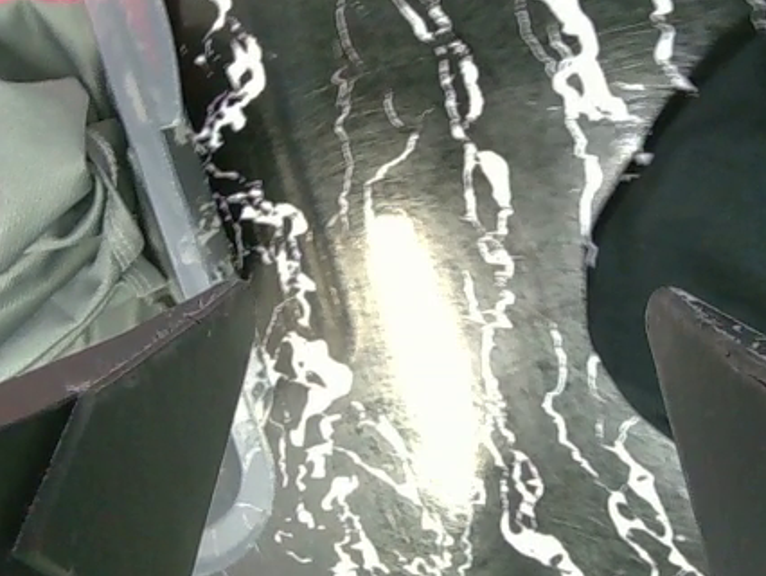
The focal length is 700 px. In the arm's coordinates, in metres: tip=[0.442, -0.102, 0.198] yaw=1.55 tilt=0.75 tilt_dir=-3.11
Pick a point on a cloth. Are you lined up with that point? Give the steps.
Cloth: at (31, 272)
Where the gripper would land if lowered straight down: (472, 209)
Error right in the image ≈ -0.167 m
Error up in the image ≈ -0.019 m
Image right, in the arm's axes = (cos(yaw), sin(yaw)) = (cos(1.55), sin(1.55)) = (0.021, 1.000)
Image up, in the arm's axes = (-sin(yaw), cos(yaw)) = (-1.000, 0.021)
Move = error right · image right + error up · image up = -0.167 · (0.021, 1.000) + (-0.019) · (-1.000, 0.021) = (0.015, -0.167) m
New position = tip + move = (0.442, -0.102) + (0.015, -0.167) = (0.457, -0.269) m
Distance to move = √(0.015² + (-0.167)²) = 0.168 m
Lined up (within 0.02 m)? 0.168 ≥ 0.02, so no
